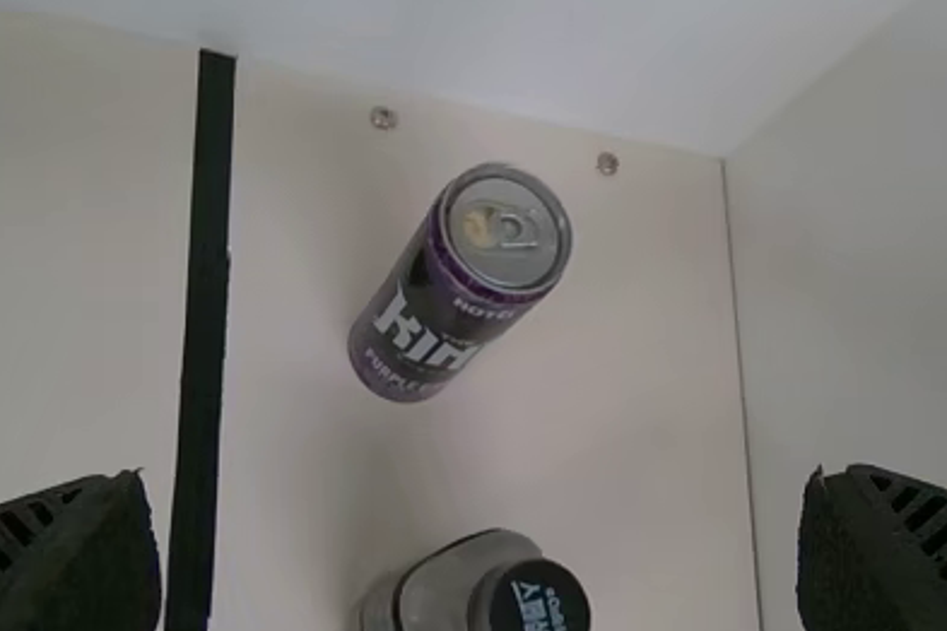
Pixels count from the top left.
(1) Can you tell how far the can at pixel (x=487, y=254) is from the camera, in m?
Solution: The camera is 0.360 meters from the can at pixel (x=487, y=254).
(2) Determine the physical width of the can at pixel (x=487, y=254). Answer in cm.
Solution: roughly 5.0 centimeters
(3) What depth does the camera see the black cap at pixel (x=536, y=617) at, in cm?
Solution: 31.7 centimeters or so.
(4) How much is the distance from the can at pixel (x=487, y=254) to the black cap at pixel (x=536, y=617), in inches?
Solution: They're about 5.4 inches apart.
